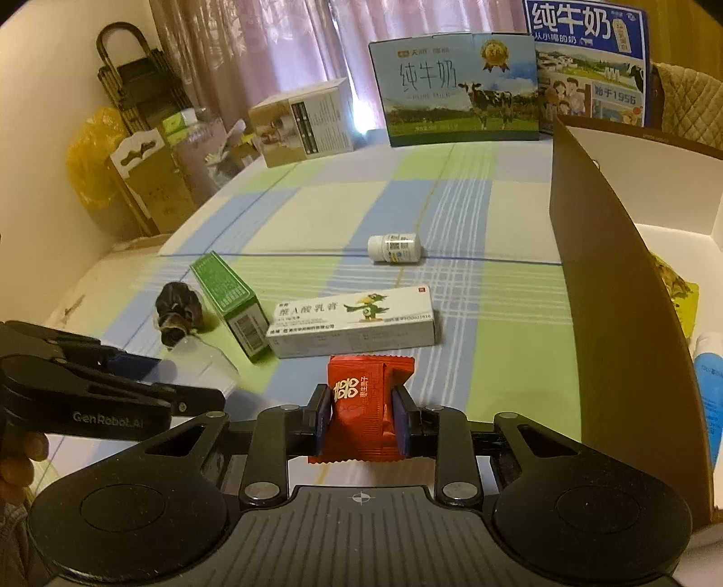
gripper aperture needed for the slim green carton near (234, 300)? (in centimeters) around 3.2 centimeters
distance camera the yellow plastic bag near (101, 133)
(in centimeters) around 104.6 centimeters
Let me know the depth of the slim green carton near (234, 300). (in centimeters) around 24.4 centimeters
